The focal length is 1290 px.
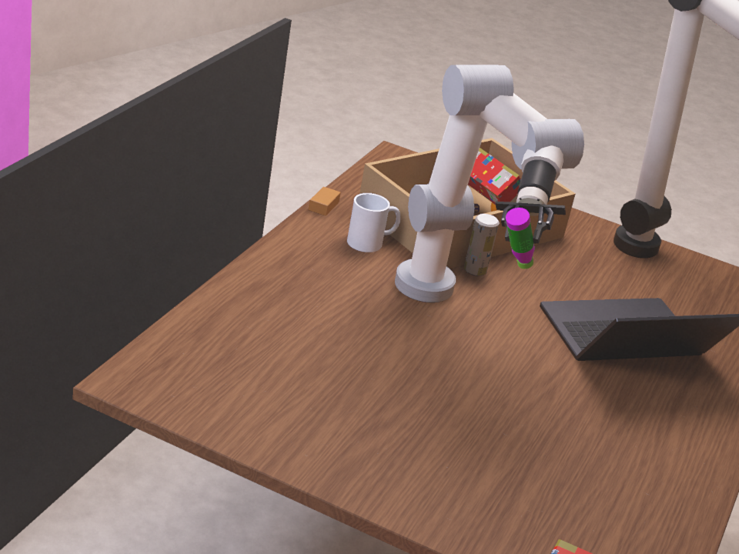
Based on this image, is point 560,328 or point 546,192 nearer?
point 546,192

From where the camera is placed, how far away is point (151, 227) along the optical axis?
306.2cm

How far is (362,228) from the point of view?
2.854m

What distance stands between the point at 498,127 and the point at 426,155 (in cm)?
59.6

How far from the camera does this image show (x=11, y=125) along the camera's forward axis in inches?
156.49

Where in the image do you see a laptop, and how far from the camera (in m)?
(633, 332), 2.549 m

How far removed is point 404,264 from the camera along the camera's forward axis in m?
2.795

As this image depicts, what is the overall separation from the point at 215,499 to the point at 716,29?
470.7cm

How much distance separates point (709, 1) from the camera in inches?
108.64

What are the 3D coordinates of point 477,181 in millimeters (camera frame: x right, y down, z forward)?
(254, -223, 3027)

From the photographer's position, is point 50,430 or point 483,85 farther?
point 50,430

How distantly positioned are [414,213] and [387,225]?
0.280 m

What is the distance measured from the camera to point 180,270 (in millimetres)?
3292

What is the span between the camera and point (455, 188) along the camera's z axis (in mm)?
2616

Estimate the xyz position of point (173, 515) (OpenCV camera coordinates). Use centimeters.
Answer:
(-47.6, 58.1, 313.9)

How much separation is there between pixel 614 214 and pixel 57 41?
2282 mm

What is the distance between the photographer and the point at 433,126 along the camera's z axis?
5286 mm

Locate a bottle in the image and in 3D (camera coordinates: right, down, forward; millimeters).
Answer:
[520, 236], at (273, -73, 2333)

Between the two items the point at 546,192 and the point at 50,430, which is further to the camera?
the point at 50,430
